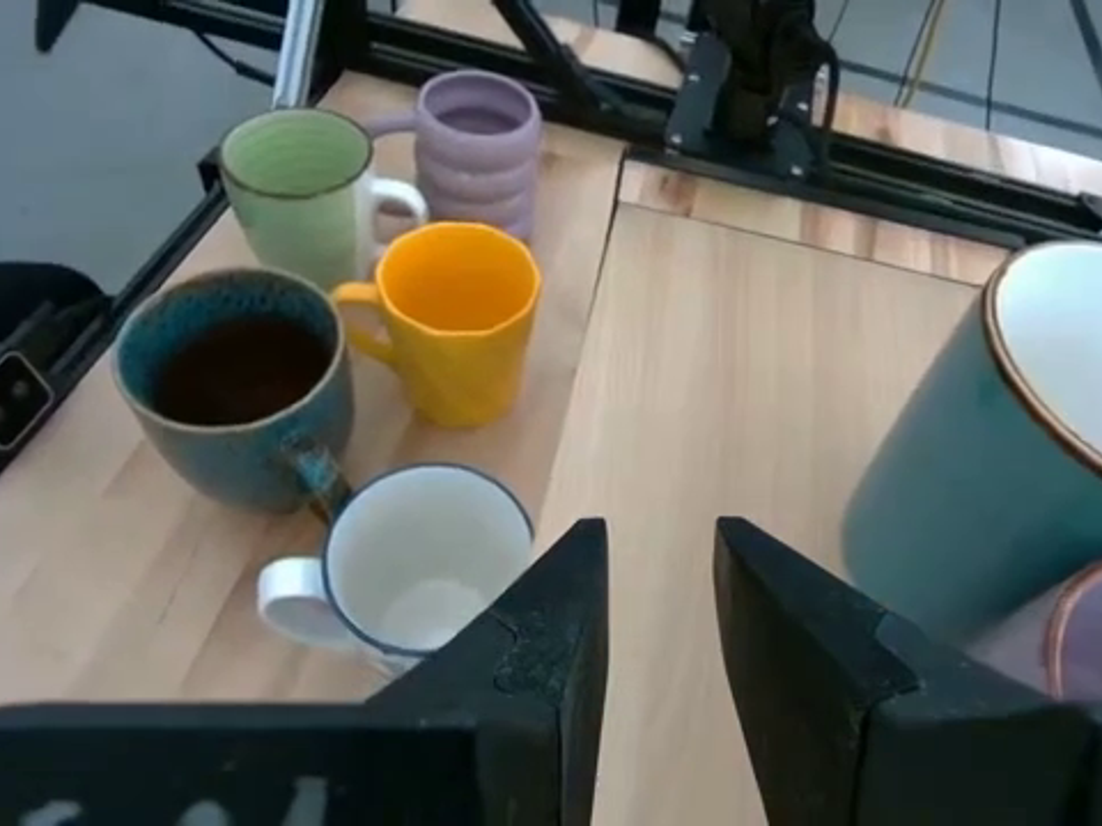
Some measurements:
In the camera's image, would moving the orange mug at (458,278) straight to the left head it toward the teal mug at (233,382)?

yes

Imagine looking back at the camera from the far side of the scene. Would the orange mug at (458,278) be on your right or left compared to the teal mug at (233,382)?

left

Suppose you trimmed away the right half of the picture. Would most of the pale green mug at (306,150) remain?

yes

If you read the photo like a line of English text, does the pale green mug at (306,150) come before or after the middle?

before

